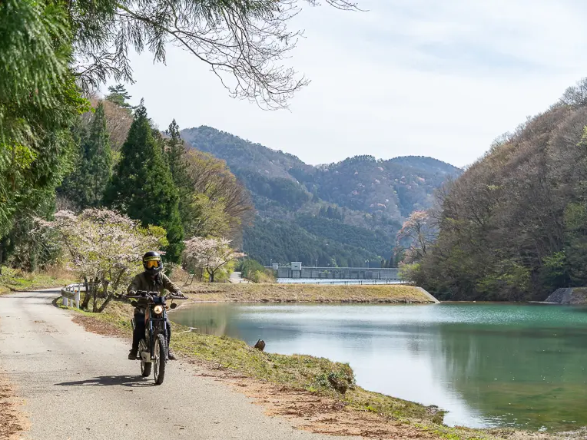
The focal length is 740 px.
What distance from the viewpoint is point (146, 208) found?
145 ft

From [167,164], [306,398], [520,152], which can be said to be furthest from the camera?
[520,152]

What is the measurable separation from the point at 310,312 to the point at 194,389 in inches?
1434

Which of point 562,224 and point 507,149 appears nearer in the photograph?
point 562,224

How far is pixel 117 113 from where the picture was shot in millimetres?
71168

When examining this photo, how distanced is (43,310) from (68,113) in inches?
706

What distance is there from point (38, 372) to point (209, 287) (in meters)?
48.3

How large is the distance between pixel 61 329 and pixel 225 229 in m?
47.7

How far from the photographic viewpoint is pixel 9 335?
15854mm

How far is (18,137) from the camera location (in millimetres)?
4557

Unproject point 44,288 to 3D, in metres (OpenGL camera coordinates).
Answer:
(-13.94, -3.84, -41.30)

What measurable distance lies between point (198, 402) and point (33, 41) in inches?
200

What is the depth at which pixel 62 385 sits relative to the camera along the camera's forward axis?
8654 mm

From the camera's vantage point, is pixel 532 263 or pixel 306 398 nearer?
pixel 306 398

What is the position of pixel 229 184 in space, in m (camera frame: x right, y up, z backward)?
(-6.01, 3.31, -69.18)

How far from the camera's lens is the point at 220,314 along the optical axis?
40.2 metres

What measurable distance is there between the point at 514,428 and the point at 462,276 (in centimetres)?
5300

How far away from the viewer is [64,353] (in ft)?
40.6

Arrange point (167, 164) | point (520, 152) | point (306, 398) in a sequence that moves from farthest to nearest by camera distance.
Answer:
point (520, 152) → point (167, 164) → point (306, 398)

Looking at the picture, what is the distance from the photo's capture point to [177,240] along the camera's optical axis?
46444 mm

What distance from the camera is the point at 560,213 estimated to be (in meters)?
58.9

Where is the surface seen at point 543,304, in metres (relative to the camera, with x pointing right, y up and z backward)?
(18.40, -6.22, -54.64)

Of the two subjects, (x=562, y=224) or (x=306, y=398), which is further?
(x=562, y=224)
